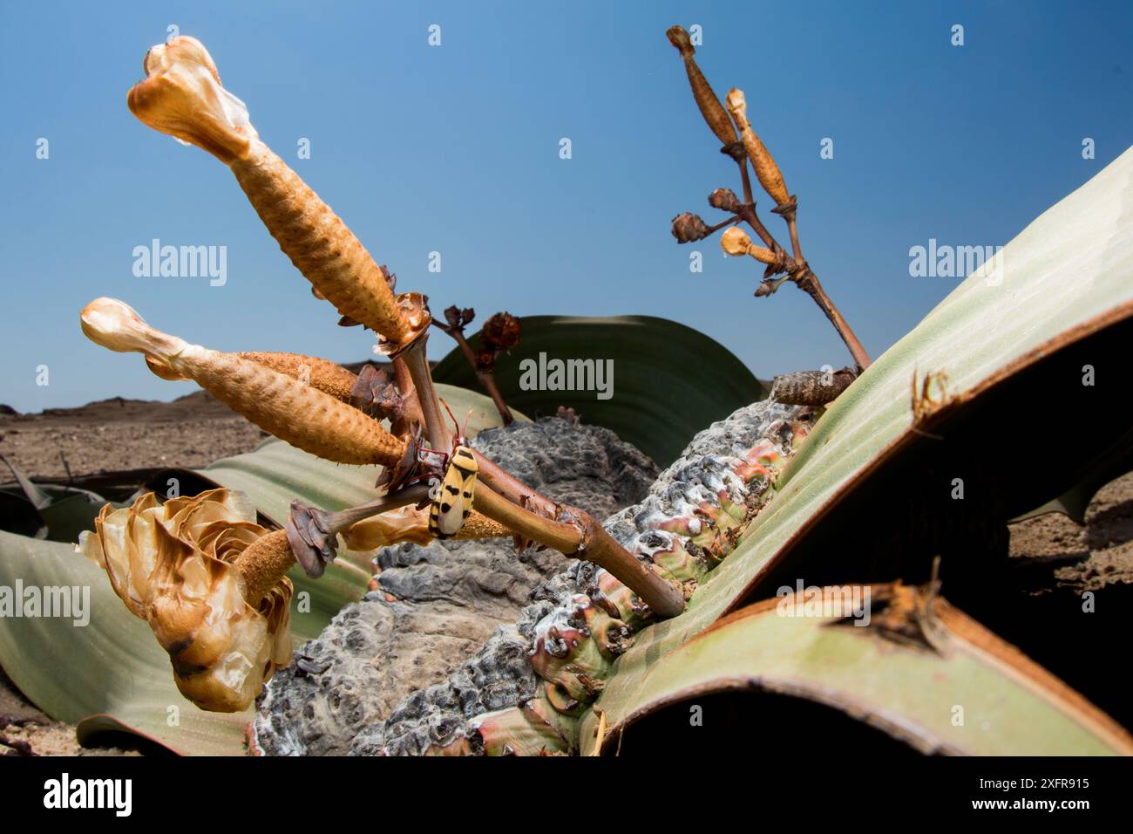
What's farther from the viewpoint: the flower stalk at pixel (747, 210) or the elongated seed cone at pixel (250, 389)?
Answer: Probably the flower stalk.
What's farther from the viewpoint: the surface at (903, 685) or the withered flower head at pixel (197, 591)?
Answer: Probably the withered flower head at pixel (197, 591).
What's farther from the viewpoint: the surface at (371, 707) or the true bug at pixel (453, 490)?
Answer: Probably the surface at (371, 707).
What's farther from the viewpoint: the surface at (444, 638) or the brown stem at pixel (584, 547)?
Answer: Probably the surface at (444, 638).
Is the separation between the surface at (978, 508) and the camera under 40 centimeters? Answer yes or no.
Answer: yes
